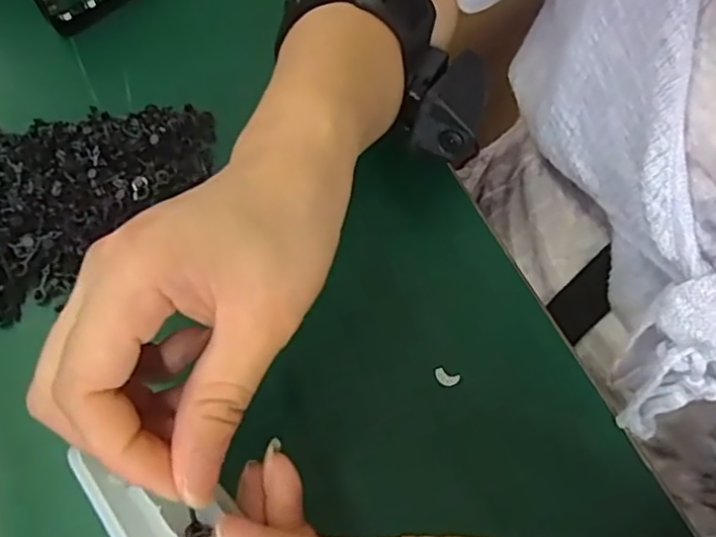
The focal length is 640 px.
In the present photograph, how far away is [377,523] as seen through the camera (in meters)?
0.264

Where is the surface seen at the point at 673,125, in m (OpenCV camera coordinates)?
(0.103, -0.047, 0.216)

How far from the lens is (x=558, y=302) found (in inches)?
12.83

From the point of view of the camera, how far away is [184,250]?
179 mm

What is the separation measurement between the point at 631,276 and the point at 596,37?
10.3 cm

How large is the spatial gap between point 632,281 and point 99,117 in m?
0.266

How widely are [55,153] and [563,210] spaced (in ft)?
0.842

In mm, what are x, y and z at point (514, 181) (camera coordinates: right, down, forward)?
(90, -51, 377)

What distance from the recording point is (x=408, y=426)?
286 millimetres

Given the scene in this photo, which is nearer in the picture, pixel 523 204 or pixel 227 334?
pixel 227 334

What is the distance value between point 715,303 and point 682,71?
0.079 meters

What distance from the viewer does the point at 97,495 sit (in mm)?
184

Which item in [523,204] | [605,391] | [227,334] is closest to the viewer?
[227,334]

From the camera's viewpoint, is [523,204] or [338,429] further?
[523,204]

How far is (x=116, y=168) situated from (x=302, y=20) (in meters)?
0.113

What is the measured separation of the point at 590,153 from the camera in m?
0.272

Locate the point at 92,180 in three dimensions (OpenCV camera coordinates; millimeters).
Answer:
(-127, -42, 296)

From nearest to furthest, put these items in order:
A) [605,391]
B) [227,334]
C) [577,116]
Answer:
1. [227,334]
2. [577,116]
3. [605,391]

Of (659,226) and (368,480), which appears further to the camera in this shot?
(368,480)

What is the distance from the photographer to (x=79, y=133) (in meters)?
0.308

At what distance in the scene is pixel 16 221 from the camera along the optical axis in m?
0.278

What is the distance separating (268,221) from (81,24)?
239 millimetres

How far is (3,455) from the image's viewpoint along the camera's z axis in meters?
0.252
